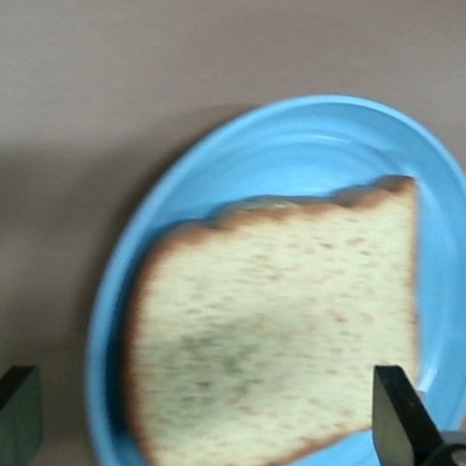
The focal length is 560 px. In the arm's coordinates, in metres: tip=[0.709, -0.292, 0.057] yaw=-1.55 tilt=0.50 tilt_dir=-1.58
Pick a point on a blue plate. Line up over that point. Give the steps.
Blue plate: at (315, 144)
Where the gripper would land: (157, 327)
Error right in the picture ≈ 0.082 m
Error up in the picture ≈ 0.061 m
Picture right, in the arm's axes = (cos(yaw), sin(yaw)) = (cos(-1.55), sin(-1.55)) = (0.021, -1.000)
Picture up, in the arm's axes = (-sin(yaw), cos(yaw)) = (1.000, 0.021)
Move = error right · picture right + error up · picture up = 0.082 · (0.021, -1.000) + 0.061 · (1.000, 0.021) = (0.063, -0.081) m
Goal = tip + move = (0.709, -0.292) + (0.063, -0.081) = (0.772, -0.373) m
Length of the move = √(0.063² + (-0.081)²) = 0.103 m
Already lined up (within 0.02 m)? 0.103 ≥ 0.02, so no
